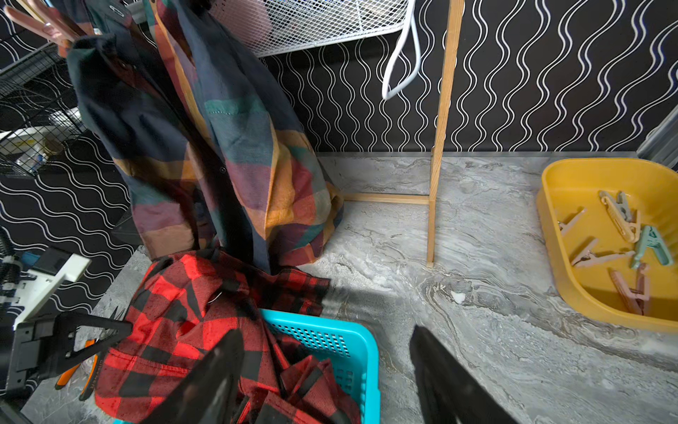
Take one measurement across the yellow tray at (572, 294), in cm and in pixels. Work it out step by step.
Physical span ≈ 25.2 cm
Edge pixels: (607, 158), (607, 322)
Span in the image = 322 - 158 = 164 px
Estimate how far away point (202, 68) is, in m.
0.20
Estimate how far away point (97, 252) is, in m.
0.64
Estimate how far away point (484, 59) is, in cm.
43.4
